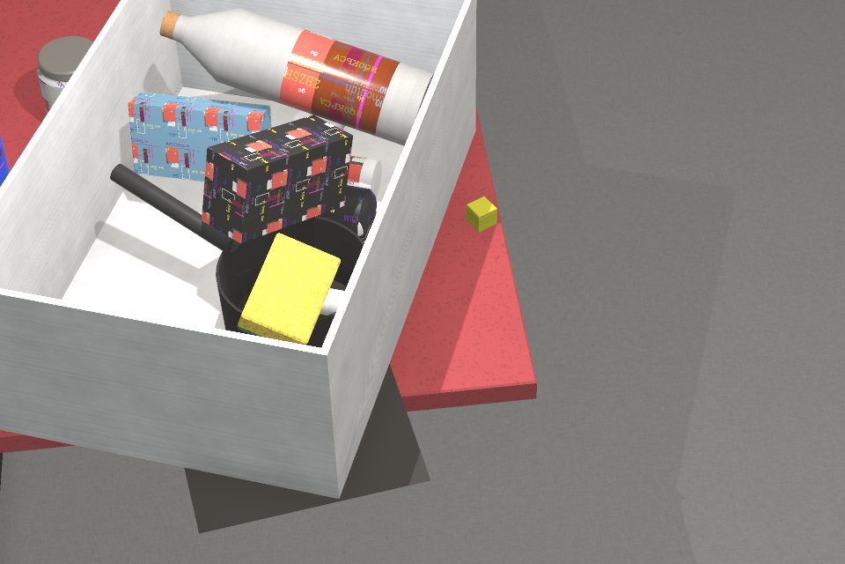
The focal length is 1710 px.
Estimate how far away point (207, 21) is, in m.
1.923
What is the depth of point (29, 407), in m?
1.793
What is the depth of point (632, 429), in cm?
287.2
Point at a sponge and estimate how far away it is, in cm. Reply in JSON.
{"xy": [289, 292], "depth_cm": 178.1}
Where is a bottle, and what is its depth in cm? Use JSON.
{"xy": [304, 70], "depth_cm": 189.8}
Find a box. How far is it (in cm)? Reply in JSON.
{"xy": [275, 178], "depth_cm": 183.8}
